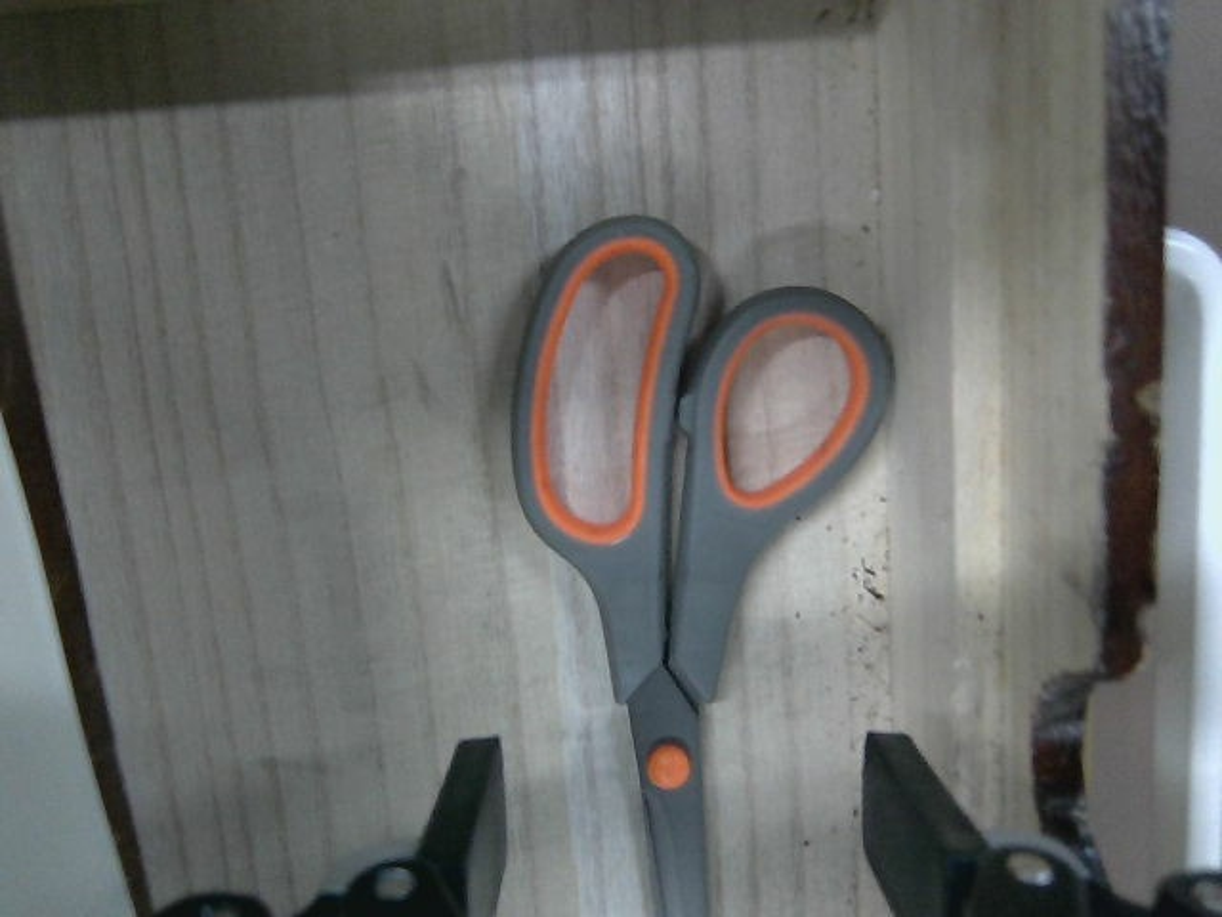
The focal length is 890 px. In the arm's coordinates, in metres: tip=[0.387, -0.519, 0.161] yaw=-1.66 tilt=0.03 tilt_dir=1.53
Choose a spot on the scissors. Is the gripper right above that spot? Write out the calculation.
Scissors: pixel (671, 633)
Going straight down, the gripper lands at: (672, 694)
Gap right in the picture: about 0.000 m
Gap up in the picture: about 0.014 m
Picture right, in the arm's axes = (cos(yaw), sin(yaw)) = (cos(-1.66), sin(-1.66)) = (-0.089, -0.996)
Picture up, in the arm's axes = (-sin(yaw), cos(yaw)) = (0.996, -0.089)
Move = gap right * picture right + gap up * picture up = 0.000 * (-0.089, -0.996) + 0.014 * (0.996, -0.089) = (0.014, -0.001) m
Goal = tip + move = (0.387, -0.519) + (0.014, -0.001) = (0.401, -0.520) m
Distance to move = sqrt(0.014^2 + (-0.001)^2) = 0.014 m
Lined up (within 0.02 m)? 0.014 < 0.02, so yes
